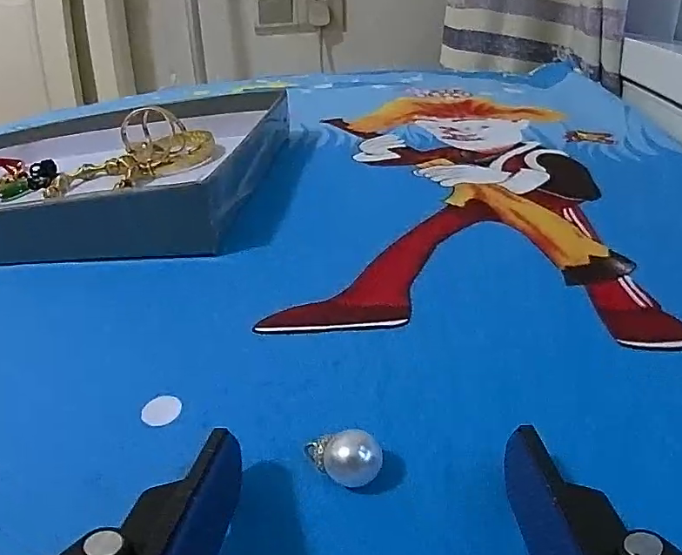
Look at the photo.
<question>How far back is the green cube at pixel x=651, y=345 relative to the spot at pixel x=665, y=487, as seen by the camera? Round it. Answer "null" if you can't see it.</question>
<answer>null</answer>
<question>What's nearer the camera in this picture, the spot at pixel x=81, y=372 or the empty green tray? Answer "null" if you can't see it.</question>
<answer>null</answer>
<question>Give a pixel on a pearl earring, and its distance along the optical axis in cm. Answer "null" if you can't see it.</question>
<answer>x=353, y=458, 12 cm</answer>
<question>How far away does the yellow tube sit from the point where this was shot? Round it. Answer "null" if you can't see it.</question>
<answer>null</answer>
<question>Depth reading at the spot at pixel x=323, y=56? Round it.</question>
<answer>98 cm</answer>
<question>Which lies at a shorter distance from the camera: the spot at pixel x=661, y=350 or the tray at pixel x=45, y=241? Answer "null" if you can't see it.</question>
<answer>The spot at pixel x=661, y=350</answer>
<question>Out of the spot at pixel x=392, y=398 and the spot at pixel x=205, y=104, which one is the farther away?</question>
<answer>The spot at pixel x=205, y=104</answer>
